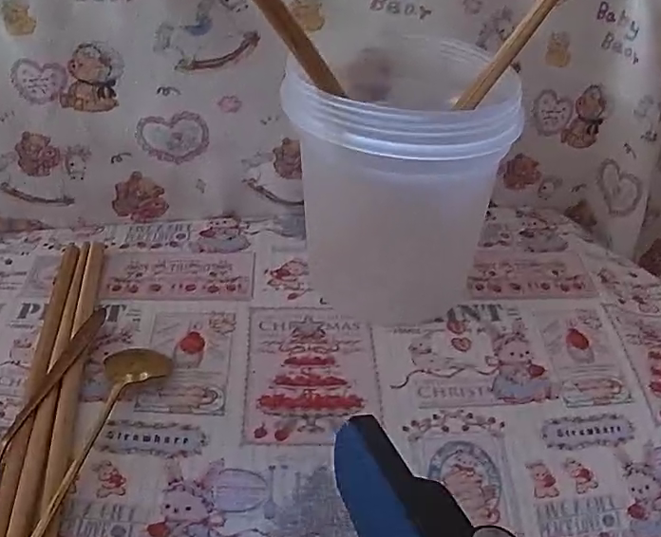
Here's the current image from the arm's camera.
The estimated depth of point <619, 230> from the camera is 32.0 cm.
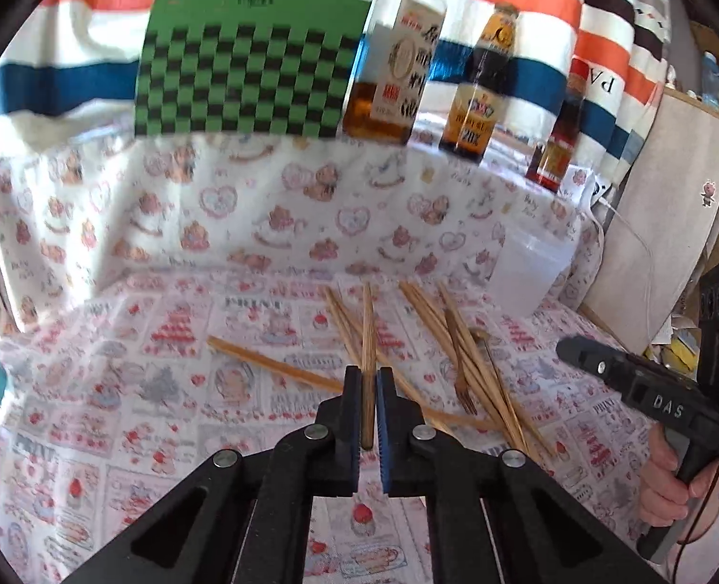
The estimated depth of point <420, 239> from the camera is 33.1 cm.
